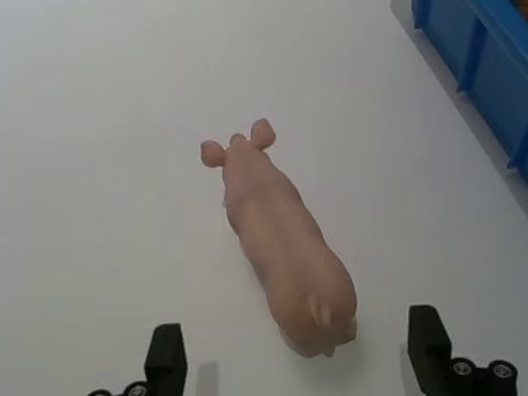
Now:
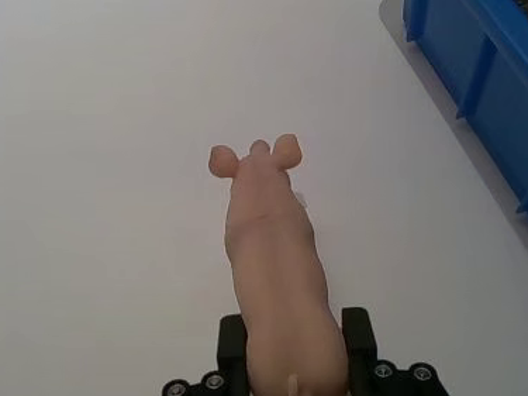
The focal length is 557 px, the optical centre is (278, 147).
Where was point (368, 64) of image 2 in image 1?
[381, 49]
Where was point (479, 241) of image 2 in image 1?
[476, 194]
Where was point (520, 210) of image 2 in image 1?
[509, 166]
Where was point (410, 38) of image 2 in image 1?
[417, 26]
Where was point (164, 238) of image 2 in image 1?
[209, 196]
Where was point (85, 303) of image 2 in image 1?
[145, 248]
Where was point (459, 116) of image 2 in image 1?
[459, 90]
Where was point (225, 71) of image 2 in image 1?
[258, 57]
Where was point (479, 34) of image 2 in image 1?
[471, 18]
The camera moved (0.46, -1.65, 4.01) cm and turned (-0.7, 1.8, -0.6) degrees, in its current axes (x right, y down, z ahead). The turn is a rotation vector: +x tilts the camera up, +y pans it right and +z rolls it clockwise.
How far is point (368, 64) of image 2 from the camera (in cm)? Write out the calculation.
Same point in image 1: (381, 49)
Lens distortion: small
Without the rotation = (381, 49) rotated by (0.7, -1.8, 0.6) degrees = (364, 44)
Parallax in y = 44 − 64 = -20 px
Pixels from centre = 44 − 147 = -103 px
Depth = (focal length × move down − pixels from centre × move ahead) ÷ parallax = (557 × (-1.65) − (-103) × 4.01) ÷ (-20) = (-919.05 − (-413.03)) ÷ (-20) = -506.02 ÷ (-20) = 25.3 cm
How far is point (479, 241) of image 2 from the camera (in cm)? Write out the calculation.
Same point in image 1: (476, 194)
Lens distortion: small
Without the rotation = (476, 194) rotated by (0.7, -1.8, 0.6) degrees = (456, 189)
Parallax in y = 189 − 241 = -52 px
Pixels from centre = 189 − 147 = 42 px
Depth = (focal length × move down − pixels from centre × move ahead) ÷ parallax = (557 × (-1.65) − 42 × 4.01) ÷ (-52) = (-919.05 − 168.42) ÷ (-52) = -1087.47 ÷ (-52) = 20.9 cm
